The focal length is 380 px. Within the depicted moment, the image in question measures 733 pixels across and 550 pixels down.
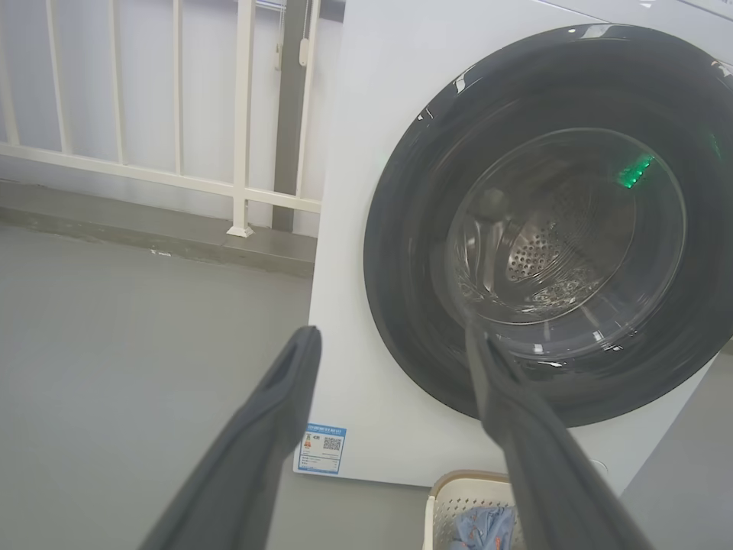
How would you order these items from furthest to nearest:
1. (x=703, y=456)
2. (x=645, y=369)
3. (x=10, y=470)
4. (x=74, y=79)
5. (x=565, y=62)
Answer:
(x=74, y=79) → (x=703, y=456) → (x=10, y=470) → (x=645, y=369) → (x=565, y=62)

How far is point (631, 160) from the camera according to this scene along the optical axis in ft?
1.26

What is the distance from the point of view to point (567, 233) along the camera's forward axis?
0.46m

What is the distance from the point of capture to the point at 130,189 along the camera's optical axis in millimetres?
1267

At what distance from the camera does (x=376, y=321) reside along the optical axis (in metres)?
0.45

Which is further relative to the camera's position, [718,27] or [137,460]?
[137,460]

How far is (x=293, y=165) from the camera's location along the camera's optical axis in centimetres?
114.6

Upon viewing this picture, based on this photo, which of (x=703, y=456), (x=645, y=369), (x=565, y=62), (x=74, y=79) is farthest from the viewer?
(x=74, y=79)

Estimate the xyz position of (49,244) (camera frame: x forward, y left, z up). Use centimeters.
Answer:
(114.1, 90.9, 8.9)

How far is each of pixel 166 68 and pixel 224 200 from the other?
395 mm

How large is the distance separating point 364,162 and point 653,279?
390 mm

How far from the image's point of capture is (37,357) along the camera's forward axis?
0.77m

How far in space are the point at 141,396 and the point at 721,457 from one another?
123.8 cm

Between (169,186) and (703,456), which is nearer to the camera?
(703,456)

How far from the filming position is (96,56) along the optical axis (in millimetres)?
1048

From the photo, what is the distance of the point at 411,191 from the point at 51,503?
0.63 meters

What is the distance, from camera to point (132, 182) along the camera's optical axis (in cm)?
125.6

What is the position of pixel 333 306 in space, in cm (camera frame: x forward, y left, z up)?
(47.1, 4.1, -3.9)

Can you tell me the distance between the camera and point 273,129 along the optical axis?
3.653ft

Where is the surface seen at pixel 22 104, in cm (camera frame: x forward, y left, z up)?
(110.8, 98.1, 48.7)

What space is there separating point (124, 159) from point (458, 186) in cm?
115.1

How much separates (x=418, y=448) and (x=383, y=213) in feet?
1.23

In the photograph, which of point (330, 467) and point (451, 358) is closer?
point (451, 358)
